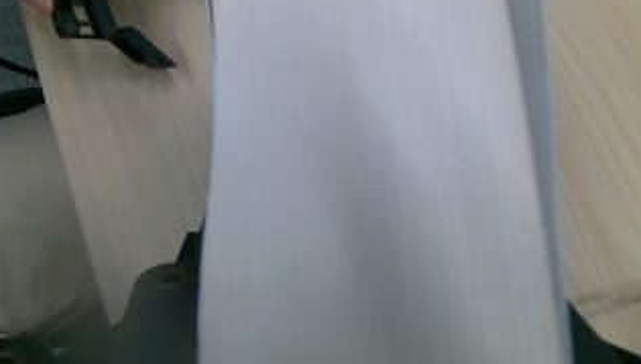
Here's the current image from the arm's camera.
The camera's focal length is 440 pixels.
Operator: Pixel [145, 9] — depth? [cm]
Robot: 31.5 cm.
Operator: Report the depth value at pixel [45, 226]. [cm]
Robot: 33.4 cm.
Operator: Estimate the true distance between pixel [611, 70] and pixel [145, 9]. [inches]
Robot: 13.5 in.
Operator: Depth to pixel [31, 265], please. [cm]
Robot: 33.6 cm.
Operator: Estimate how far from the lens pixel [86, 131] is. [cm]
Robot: 29.0 cm.
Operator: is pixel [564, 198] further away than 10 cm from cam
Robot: Yes.
